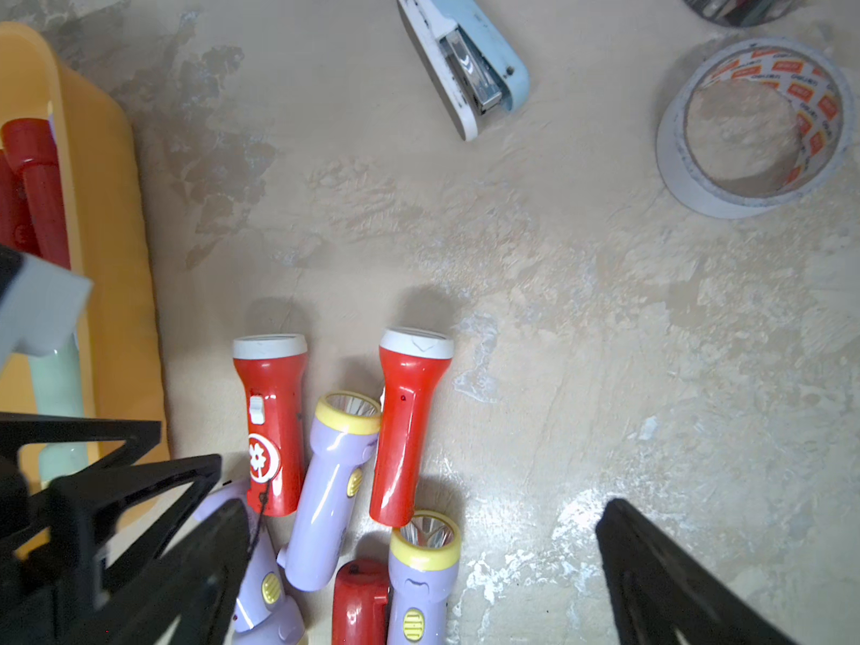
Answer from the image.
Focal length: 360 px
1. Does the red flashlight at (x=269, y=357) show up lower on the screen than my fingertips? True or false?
false
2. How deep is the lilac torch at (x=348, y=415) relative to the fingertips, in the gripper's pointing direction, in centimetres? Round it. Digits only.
12
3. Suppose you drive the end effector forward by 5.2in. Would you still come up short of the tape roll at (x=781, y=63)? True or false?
true
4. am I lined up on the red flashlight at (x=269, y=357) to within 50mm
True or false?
false
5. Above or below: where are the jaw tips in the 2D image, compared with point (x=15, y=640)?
above
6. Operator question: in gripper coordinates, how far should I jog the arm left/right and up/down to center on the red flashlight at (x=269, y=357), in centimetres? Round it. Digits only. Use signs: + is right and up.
-11, -4
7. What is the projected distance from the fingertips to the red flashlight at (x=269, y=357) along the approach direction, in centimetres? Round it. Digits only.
14
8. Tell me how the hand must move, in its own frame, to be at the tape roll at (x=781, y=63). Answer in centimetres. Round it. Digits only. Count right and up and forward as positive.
21, 12, 19
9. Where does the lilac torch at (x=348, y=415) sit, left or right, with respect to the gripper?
left
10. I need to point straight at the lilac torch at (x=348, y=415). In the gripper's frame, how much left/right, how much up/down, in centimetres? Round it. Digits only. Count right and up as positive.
-5, -7
